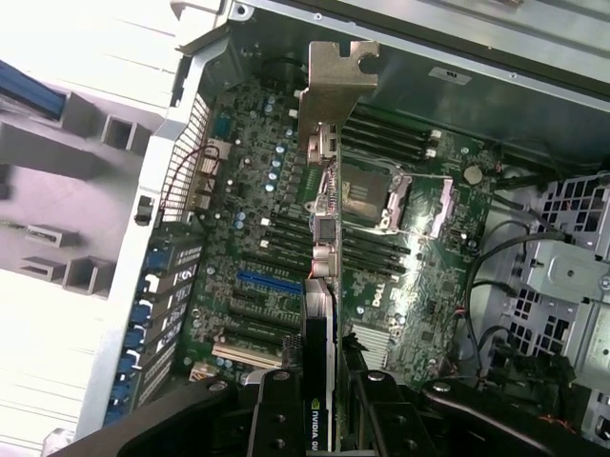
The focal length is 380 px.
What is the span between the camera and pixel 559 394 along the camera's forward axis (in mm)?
326

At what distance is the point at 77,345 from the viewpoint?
1.368 ft

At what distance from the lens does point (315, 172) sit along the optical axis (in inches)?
15.60

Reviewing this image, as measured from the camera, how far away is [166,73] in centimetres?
41.1

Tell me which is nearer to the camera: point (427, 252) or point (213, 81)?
point (213, 81)

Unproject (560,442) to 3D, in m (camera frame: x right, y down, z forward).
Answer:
(0.054, 0.044, 0.079)

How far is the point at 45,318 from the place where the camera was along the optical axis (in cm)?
41.5

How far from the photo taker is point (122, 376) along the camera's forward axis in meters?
0.288

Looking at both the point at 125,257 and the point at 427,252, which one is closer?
the point at 125,257

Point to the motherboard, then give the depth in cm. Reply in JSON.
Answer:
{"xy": [239, 190], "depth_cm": 39.4}

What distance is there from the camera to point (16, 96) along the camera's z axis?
0.313 m

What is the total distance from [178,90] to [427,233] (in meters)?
0.279

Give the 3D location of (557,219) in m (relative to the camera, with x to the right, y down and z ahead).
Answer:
(0.266, -0.014, 0.390)

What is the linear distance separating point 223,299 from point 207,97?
20.4 centimetres

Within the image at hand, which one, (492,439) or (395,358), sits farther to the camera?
(395,358)

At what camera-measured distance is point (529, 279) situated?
0.326m

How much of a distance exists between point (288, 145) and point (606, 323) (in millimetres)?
341

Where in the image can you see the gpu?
(319, 287)

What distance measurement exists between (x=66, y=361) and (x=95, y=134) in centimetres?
25.5
